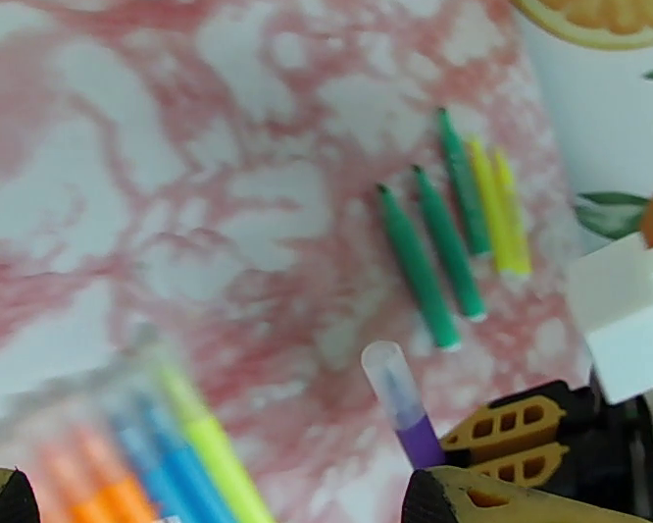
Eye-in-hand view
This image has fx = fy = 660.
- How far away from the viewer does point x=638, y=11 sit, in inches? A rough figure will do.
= 28
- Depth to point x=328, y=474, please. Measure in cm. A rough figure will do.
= 34
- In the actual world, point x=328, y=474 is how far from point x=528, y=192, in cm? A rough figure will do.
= 40
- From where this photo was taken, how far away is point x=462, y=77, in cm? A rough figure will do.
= 58
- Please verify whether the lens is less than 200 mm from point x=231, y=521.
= No.
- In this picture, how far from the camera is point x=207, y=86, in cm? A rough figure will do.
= 32
